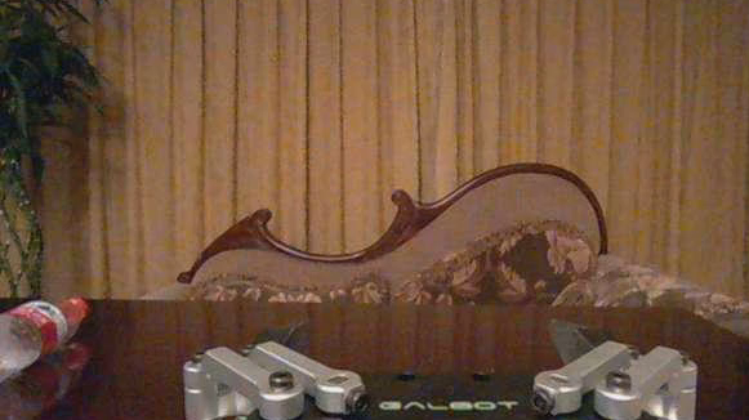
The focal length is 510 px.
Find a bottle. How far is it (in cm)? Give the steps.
Pixel: (35, 326)
Edges: (22, 304), (49, 352)
Apparent size = sqrt((49 - 22)^2 + (352 - 304)^2) = 55 px
Actual size: about 6.0 cm
Depth = focal length * actual size / apparent size = 510 * 6.0 / 55 = 55.6 cm
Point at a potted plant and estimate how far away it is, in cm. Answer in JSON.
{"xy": [49, 80], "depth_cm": 201.7}
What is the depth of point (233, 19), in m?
2.50
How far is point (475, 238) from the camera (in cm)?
189.6
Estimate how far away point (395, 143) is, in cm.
249.8
